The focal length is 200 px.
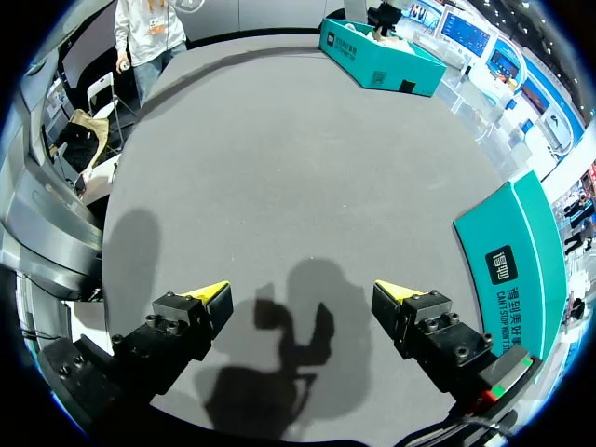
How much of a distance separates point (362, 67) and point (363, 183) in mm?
363

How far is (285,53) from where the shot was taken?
1.693ft

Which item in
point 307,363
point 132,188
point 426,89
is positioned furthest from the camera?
point 426,89

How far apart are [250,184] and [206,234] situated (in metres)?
0.096

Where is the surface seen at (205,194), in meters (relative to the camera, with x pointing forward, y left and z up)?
(0.268, 0.140, 0.031)

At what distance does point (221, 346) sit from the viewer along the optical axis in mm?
185

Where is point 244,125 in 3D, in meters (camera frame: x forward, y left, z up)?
(0.334, 0.104, 0.169)

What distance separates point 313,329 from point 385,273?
0.384 ft

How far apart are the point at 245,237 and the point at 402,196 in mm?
249

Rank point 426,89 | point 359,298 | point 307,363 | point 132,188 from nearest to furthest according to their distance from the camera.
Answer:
point 307,363, point 359,298, point 132,188, point 426,89

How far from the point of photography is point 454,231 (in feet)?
0.885

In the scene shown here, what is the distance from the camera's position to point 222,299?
0.299 feet

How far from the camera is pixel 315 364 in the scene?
0.184 m

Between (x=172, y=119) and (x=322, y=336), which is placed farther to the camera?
(x=172, y=119)

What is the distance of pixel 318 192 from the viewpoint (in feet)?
0.922

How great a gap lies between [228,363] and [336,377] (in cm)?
13.2

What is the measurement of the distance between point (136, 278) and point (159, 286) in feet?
0.160

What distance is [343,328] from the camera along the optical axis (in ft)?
0.675

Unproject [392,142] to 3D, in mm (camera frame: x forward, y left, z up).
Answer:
(342, -184, 143)

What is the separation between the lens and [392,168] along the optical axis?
12.34 inches

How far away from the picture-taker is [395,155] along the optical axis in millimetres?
328

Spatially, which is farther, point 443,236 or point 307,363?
point 443,236

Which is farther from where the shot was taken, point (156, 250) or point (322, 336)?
point (156, 250)
